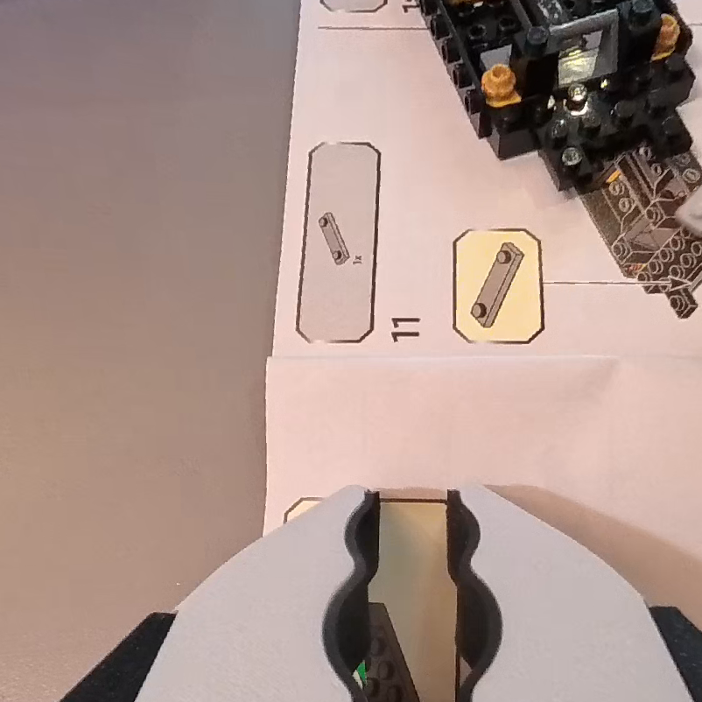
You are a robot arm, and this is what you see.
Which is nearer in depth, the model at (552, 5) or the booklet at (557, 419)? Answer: It's the booklet.
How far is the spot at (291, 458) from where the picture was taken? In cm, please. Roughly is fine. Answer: Close to 15 cm.
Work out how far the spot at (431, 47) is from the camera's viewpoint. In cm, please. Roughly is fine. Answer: Looks like 20 cm.
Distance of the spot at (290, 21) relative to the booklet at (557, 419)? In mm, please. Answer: They're about 131 mm apart.
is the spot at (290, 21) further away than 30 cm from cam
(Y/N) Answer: N
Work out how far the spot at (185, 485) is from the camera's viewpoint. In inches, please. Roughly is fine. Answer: I'd estimate 6 in.
